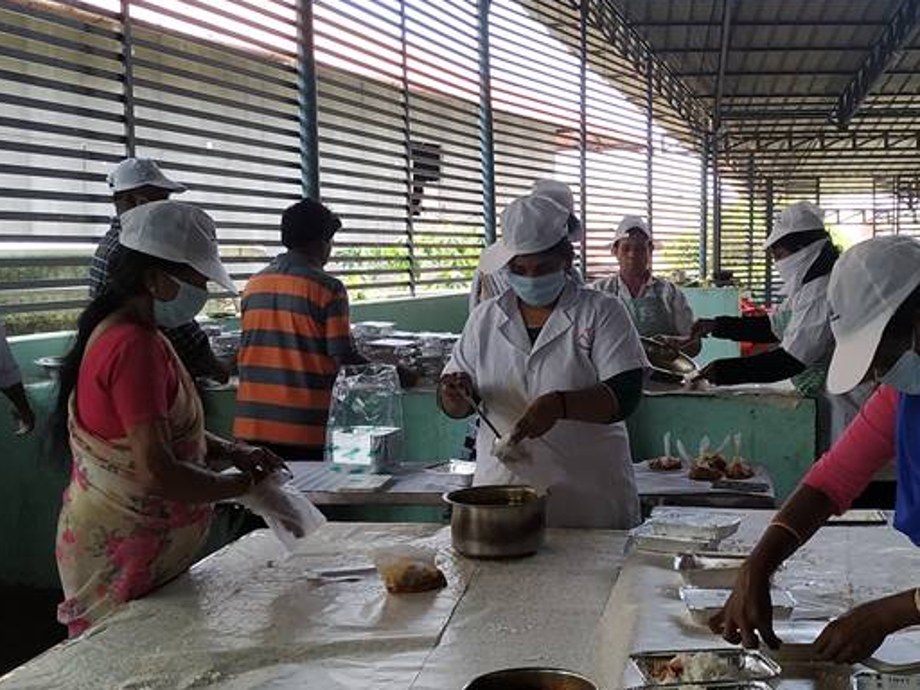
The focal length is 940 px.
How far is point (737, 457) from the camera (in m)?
2.763
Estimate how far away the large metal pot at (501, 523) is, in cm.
212.2
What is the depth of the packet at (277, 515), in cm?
186.3
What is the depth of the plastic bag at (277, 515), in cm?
186.3
